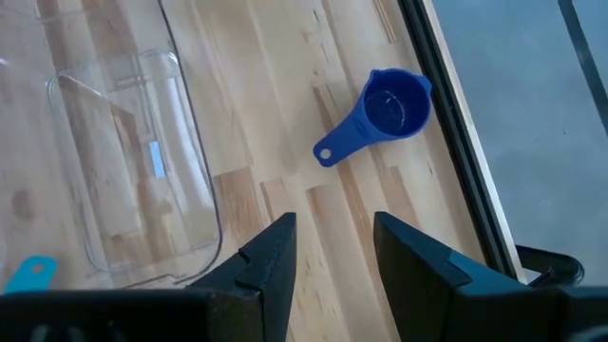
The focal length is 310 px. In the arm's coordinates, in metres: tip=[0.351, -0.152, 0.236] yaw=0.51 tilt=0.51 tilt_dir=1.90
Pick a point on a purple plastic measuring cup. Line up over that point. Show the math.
Purple plastic measuring cup: pixel (386, 113)
Going straight down, the gripper lands at: (297, 217)
Error right in the picture ≈ 0.104 m
Error up in the picture ≈ 0.124 m
Picture right, in the arm's axes = (cos(yaw), sin(yaw)) = (cos(0.51), sin(0.51)) = (0.873, 0.488)
Picture up, in the arm's axes = (-sin(yaw), cos(yaw)) = (-0.488, 0.873)
Move = error right * picture right + error up * picture up = 0.104 * (0.873, 0.488) + 0.124 * (-0.488, 0.873) = (0.030, 0.159) m
Goal = tip + move = (0.351, -0.152) + (0.030, 0.159) = (0.381, 0.007) m
Length of the move = sqrt(0.030^2 + 0.159^2) = 0.162 m
Lined up to begin with (within 0.02 m)? 0.162 >= 0.02, so no
